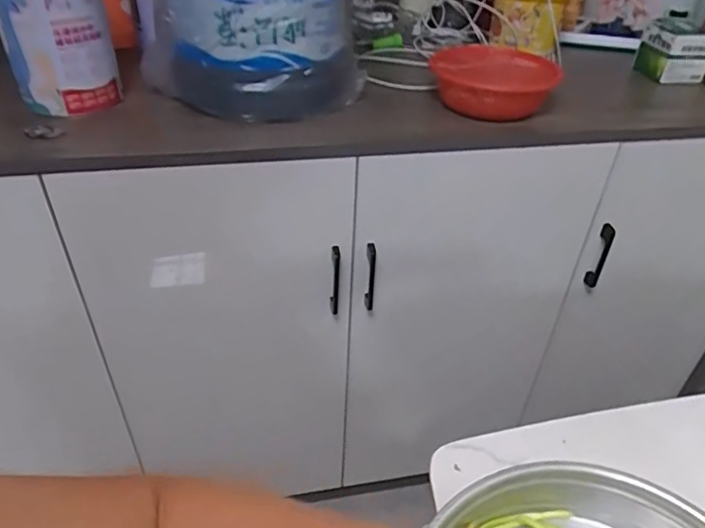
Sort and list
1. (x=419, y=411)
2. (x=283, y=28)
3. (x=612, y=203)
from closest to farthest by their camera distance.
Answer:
(x=283, y=28) < (x=612, y=203) < (x=419, y=411)

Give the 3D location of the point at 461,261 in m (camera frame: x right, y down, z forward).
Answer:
(0.166, -0.003, 0.837)

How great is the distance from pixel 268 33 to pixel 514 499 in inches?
22.11

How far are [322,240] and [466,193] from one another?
0.211 metres

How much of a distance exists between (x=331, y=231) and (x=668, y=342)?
0.707 meters

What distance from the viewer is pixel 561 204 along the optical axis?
0.816 m

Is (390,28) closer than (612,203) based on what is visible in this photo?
No

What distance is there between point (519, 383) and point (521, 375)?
0.74 inches

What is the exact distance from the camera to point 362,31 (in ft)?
3.463

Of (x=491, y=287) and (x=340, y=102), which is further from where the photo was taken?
(x=491, y=287)

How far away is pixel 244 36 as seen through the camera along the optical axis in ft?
2.207

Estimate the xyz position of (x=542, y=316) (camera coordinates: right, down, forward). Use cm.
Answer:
(32.8, 9.0, 94.5)

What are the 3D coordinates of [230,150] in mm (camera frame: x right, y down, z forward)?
(-146, -136, 655)

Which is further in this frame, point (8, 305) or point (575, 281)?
point (575, 281)

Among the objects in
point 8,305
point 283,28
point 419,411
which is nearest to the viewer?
point 283,28

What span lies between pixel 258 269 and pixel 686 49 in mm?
770

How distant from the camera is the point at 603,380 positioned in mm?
1044

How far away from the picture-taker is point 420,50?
1.020 metres

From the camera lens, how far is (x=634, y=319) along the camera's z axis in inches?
38.81

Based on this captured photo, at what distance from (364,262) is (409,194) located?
0.128 meters

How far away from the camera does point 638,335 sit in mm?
1008

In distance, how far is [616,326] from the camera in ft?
3.246

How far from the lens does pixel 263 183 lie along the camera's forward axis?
0.702 m
